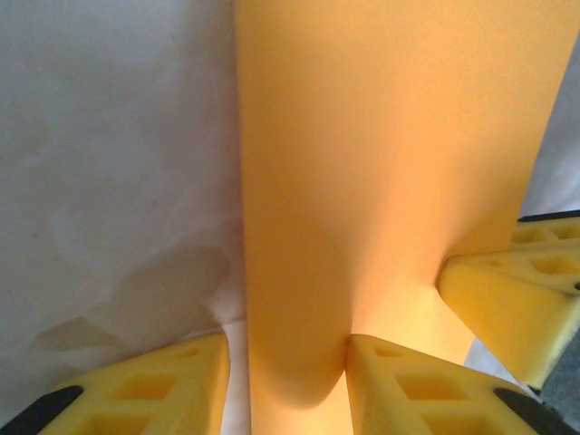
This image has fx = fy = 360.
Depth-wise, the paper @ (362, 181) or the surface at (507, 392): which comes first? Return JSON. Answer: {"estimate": "surface at (507, 392)"}
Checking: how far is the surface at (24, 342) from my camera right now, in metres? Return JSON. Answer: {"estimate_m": 0.065}
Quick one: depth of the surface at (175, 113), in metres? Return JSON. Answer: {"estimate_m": 0.065}
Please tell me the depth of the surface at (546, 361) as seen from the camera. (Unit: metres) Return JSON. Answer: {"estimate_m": 0.094}
